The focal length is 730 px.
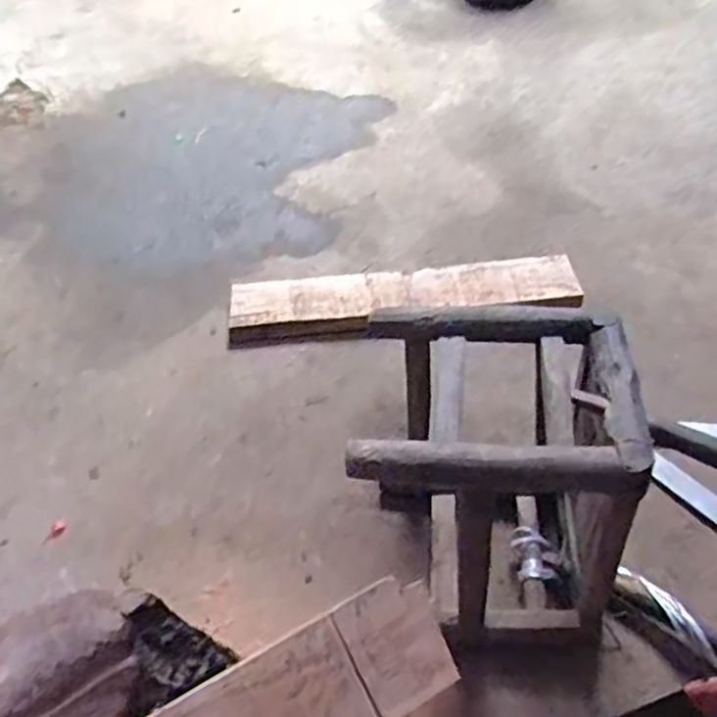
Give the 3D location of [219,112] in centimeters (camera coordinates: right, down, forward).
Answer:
(-39.1, -69.5, 205.9)

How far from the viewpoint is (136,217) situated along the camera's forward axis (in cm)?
181.2

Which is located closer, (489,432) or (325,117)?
(489,432)

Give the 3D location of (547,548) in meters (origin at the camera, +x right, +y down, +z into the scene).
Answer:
(0.269, 0.270, 1.040)

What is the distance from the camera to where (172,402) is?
133.4cm

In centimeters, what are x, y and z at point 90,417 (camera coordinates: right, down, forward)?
(-48.5, 10.7, 132.1)

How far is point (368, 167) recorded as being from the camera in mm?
1839

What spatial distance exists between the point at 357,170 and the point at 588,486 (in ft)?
4.116

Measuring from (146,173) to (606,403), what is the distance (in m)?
1.487

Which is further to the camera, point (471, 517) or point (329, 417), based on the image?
point (329, 417)

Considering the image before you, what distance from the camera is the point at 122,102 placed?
7.111 ft

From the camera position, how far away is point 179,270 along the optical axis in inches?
64.63

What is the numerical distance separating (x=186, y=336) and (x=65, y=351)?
22.8 centimetres

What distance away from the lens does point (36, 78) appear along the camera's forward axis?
2091 mm

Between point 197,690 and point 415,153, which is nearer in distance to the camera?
point 197,690

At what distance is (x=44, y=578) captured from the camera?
3.554ft

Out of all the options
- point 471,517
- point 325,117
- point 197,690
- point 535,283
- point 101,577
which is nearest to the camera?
point 197,690

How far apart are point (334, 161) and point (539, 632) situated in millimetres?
1290

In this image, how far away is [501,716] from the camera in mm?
911

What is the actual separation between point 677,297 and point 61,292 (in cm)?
129.6

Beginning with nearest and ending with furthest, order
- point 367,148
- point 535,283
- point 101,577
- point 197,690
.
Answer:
point 197,690 → point 101,577 → point 535,283 → point 367,148

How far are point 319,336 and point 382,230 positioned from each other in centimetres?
46.4

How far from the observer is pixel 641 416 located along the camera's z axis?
2.510ft
